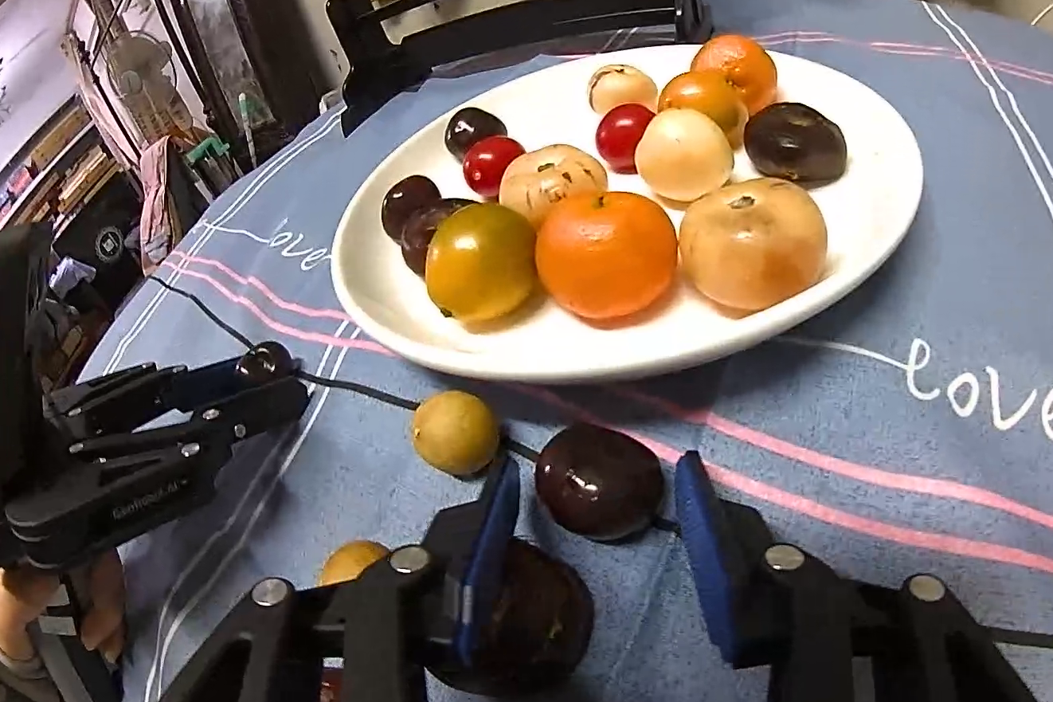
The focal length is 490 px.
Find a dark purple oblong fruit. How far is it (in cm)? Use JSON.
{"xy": [598, 481], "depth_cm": 11.0}
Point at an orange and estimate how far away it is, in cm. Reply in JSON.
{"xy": [603, 247], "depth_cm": 13.8}
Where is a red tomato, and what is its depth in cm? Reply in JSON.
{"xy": [620, 128], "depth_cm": 20.5}
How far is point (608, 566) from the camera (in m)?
0.113
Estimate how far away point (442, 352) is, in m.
0.126
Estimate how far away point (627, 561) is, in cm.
11.3
